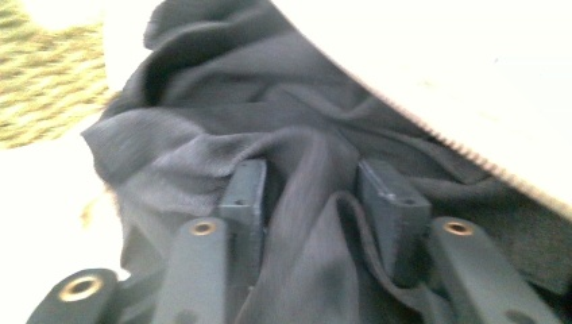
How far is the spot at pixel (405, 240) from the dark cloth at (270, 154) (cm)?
~6.0 centimeters
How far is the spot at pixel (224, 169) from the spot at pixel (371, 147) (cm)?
~6.6 centimeters
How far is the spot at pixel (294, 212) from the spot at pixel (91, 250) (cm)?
~12.8 centimeters
